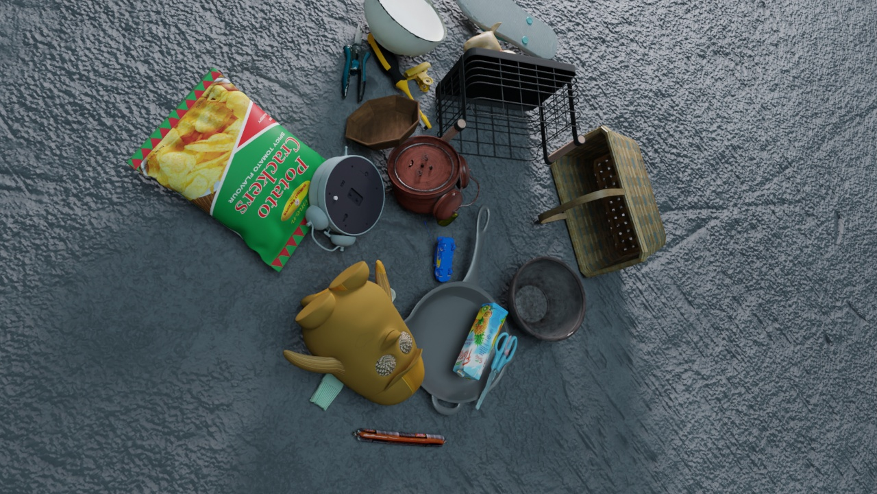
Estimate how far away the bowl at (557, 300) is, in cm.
108.5
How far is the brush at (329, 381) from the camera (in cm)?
97.5
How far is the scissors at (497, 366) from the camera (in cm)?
101.9
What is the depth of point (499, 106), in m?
1.022
